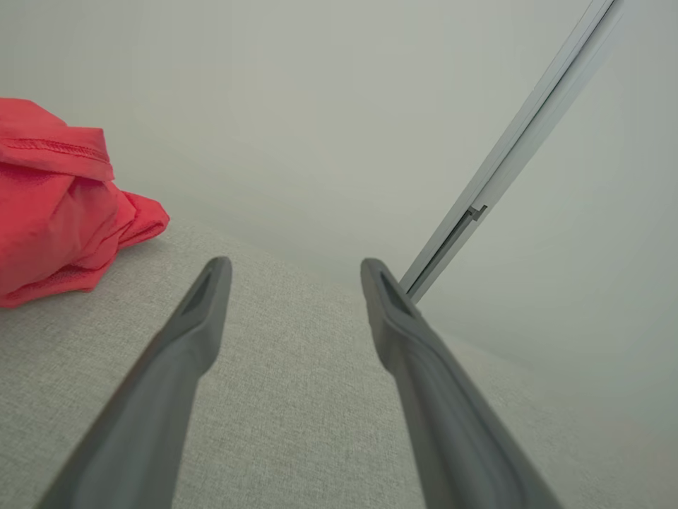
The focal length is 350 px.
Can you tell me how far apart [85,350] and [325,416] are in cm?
17.7

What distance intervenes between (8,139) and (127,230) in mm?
138

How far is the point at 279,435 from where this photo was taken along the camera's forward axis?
9.31 inches

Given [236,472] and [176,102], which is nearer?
[236,472]

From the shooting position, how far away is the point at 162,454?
0.06 meters

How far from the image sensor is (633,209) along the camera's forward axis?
2.257 feet

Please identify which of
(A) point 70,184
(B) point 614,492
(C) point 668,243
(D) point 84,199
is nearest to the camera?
(A) point 70,184

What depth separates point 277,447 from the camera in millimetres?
229

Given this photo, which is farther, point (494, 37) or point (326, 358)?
point (494, 37)

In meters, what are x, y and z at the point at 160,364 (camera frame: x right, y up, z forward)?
(-0.036, -0.022, 0.067)

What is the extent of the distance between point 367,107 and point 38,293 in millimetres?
561

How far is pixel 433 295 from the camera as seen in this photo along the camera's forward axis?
794 millimetres

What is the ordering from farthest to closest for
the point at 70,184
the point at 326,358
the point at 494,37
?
the point at 494,37, the point at 326,358, the point at 70,184

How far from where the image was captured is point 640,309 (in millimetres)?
780

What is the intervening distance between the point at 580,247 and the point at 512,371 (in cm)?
38.3

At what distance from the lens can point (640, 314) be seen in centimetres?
78.4

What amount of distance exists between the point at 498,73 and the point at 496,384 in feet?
1.63

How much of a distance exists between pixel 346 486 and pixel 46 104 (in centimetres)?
84.8

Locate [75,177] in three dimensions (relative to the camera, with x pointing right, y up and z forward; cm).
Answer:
(-16.3, 4.7, 19.7)

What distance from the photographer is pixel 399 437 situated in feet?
0.94

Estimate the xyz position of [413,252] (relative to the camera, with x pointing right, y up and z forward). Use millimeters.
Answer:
(156, 3, 746)

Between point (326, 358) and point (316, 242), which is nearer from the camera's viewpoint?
point (326, 358)

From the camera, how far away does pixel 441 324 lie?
0.82 m
